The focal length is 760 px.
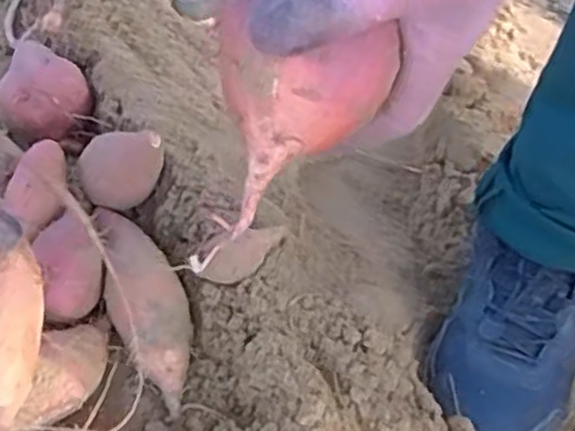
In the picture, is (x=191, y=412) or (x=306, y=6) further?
(x=191, y=412)

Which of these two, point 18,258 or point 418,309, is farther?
point 418,309

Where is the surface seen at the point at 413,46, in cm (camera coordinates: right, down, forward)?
(4.3, -6.0, 28.9)

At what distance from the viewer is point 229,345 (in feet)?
1.60

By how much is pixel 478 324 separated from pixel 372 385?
0.10 metres

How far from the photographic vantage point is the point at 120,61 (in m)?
0.64

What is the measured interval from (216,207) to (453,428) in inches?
8.48

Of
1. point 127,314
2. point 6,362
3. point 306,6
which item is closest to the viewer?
point 306,6

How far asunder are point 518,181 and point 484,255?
0.06m

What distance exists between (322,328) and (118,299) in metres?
0.13

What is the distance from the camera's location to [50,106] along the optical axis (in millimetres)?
594

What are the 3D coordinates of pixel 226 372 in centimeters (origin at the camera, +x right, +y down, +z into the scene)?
(-4.0, 10.3, 49.2)

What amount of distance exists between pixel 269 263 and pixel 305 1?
276 mm

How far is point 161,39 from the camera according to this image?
0.68 meters

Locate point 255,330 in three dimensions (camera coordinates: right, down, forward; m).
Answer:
(-0.021, 0.073, 0.481)

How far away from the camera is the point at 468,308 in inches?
21.60

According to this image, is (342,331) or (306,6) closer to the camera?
(306,6)

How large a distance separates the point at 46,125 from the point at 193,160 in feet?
0.44

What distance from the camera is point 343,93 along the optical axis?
280mm

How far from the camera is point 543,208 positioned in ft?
1.67

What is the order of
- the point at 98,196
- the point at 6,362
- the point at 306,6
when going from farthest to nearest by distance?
the point at 98,196, the point at 6,362, the point at 306,6

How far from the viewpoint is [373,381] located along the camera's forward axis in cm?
47.2

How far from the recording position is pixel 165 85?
640 millimetres
